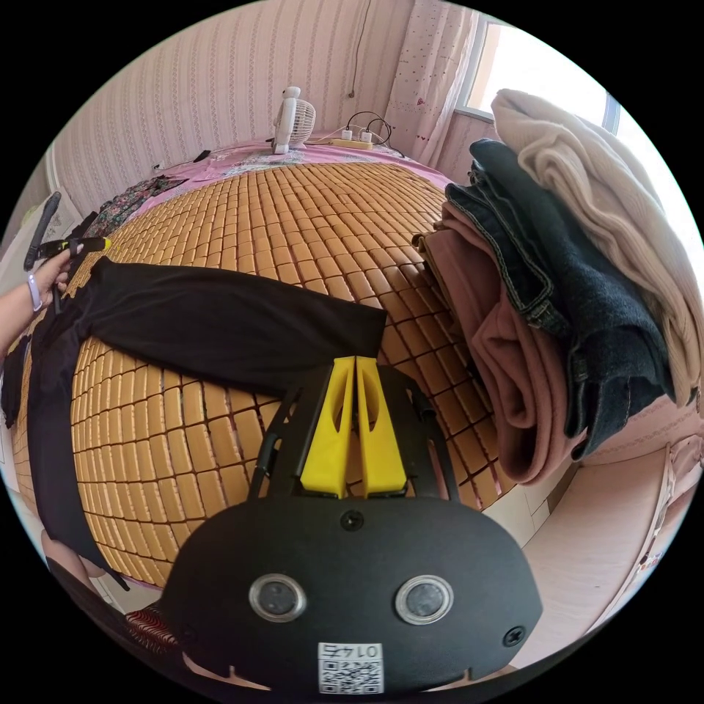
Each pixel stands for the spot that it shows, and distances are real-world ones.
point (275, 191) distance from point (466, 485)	0.566 m
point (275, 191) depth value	0.336 m
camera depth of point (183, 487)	0.123 m
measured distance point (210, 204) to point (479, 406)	0.592 m
